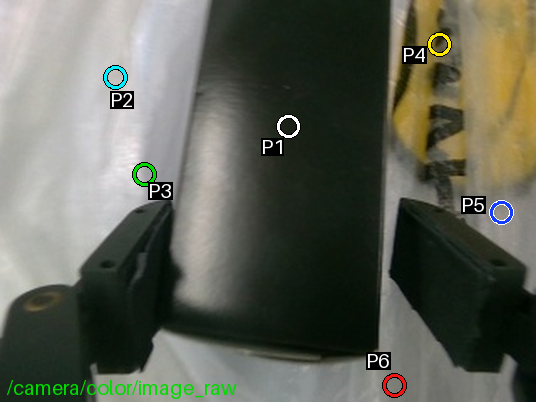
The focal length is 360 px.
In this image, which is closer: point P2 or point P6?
point P6

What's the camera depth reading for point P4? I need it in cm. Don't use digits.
fifteen centimetres

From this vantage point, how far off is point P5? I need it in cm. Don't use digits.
thirteen centimetres

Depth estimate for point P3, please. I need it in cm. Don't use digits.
fourteen centimetres

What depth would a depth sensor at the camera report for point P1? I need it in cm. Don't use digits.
eight centimetres

